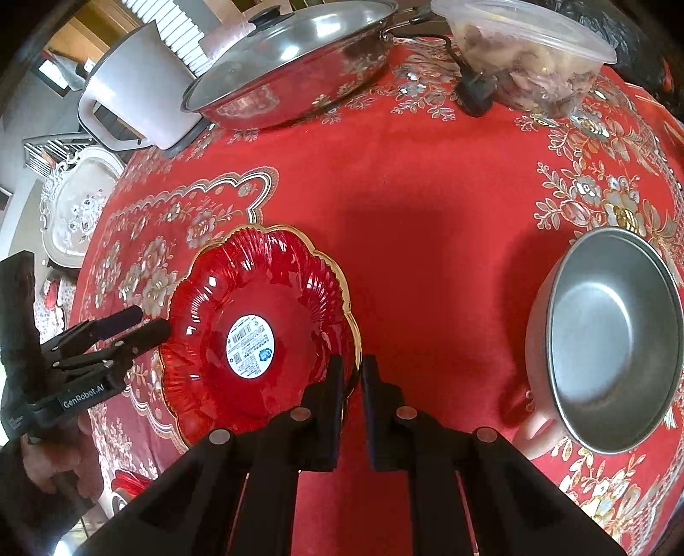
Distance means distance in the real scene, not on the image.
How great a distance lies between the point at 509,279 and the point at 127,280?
0.434 m

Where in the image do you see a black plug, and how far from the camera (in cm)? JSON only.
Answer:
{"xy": [474, 94], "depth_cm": 14.8}

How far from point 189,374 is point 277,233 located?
0.411ft

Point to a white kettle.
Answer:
[132, 90]

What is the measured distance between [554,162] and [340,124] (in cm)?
18.7

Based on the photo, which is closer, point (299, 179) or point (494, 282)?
point (494, 282)

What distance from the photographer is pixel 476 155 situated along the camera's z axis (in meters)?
0.155

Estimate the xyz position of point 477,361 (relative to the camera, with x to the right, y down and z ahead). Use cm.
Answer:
(6.9, 3.6, 12.5)

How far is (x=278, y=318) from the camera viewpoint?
0.554 feet

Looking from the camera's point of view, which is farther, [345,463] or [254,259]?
[254,259]

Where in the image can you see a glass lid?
(285,39)

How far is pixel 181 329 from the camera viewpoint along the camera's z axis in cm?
17.4

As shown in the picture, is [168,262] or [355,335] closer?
[355,335]

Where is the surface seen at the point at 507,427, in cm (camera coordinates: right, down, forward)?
(8.5, 7.1, 10.9)

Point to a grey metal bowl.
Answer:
(611, 342)

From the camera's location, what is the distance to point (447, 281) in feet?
0.465

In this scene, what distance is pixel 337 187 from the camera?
0.186 meters

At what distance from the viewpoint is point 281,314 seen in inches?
6.65

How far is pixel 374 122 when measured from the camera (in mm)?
195

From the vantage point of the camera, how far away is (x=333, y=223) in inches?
6.98

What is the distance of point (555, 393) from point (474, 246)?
0.097 m

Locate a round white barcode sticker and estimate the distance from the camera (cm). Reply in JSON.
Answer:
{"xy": [250, 346], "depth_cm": 17.0}
